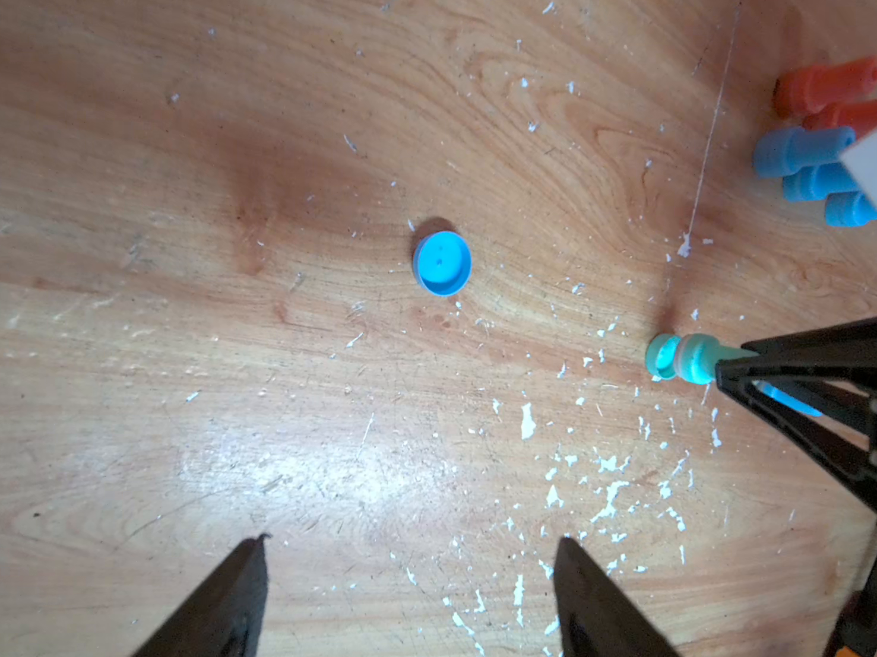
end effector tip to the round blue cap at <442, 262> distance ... 11.8 cm
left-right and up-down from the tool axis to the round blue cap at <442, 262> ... right: 1.6 cm / up: 3.3 cm
